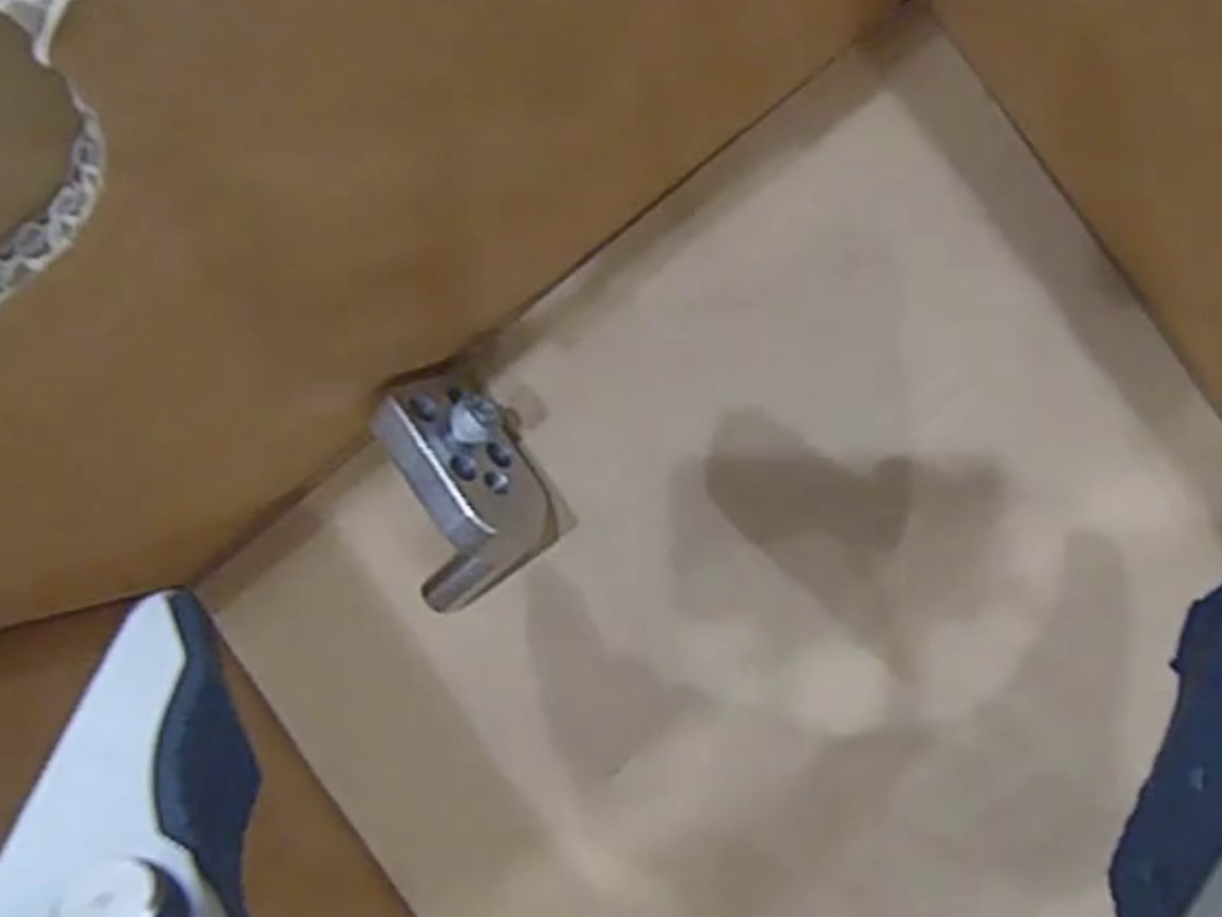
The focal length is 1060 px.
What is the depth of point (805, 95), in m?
0.213
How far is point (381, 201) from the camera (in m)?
0.147
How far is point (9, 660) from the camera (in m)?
0.199
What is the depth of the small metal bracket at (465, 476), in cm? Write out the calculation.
Physical size ≈ 4.7 cm
Edge pixels: (433, 371), (497, 581)
Size in the image = √((497 − 433)² + (581 − 371)²) = 220 px
Depth = focal length × physical size ÷ size in the image = 1060 × 4.7 ÷ 220 = 22.6 cm
